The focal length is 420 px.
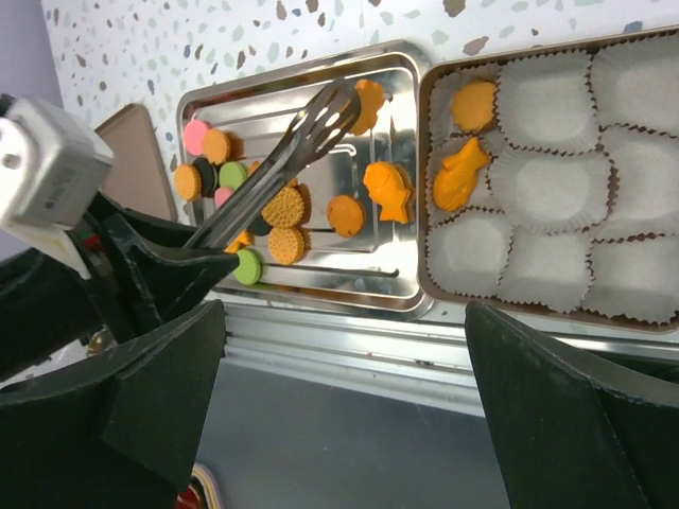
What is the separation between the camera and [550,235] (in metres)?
0.314

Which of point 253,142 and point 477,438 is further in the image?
point 253,142

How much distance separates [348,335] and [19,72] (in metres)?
0.729

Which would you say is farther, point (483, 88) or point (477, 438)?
point (477, 438)

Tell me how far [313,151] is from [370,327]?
218 millimetres

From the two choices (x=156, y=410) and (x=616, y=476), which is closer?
(x=616, y=476)

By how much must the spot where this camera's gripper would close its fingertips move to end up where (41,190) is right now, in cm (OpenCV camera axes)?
(-12.2, -4.6, 1.6)

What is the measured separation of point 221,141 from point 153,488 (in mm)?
459

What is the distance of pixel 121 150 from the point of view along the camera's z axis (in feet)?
2.087

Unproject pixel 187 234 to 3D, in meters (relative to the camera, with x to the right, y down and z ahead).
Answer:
(-0.116, -0.019, 0.301)

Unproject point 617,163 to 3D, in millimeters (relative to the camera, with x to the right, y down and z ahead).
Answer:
(193, -69, 295)

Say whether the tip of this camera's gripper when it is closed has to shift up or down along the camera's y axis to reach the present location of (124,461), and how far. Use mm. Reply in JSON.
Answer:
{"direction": "down", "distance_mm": 23}

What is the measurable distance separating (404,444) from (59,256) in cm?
38.4

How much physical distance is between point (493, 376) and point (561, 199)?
0.829 ft

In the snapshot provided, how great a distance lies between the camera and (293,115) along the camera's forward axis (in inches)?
17.75

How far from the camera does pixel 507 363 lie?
0.109m

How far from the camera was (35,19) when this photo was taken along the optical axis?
0.707 meters

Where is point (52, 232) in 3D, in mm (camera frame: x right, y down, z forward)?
(-132, -13, 184)

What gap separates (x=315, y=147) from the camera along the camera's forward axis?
303 mm

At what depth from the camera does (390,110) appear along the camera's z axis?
389 mm

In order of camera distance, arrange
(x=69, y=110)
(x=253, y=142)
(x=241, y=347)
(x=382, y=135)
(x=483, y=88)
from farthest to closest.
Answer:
1. (x=69, y=110)
2. (x=241, y=347)
3. (x=253, y=142)
4. (x=382, y=135)
5. (x=483, y=88)

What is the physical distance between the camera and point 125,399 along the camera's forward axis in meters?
0.084

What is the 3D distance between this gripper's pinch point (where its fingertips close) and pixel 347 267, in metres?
0.305

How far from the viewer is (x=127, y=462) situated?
0.279ft

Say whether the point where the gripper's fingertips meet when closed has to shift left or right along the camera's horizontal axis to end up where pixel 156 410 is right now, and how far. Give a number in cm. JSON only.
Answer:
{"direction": "left", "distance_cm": 4.4}

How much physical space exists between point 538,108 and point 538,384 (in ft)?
0.920

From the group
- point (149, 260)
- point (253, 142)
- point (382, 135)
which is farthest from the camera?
point (253, 142)
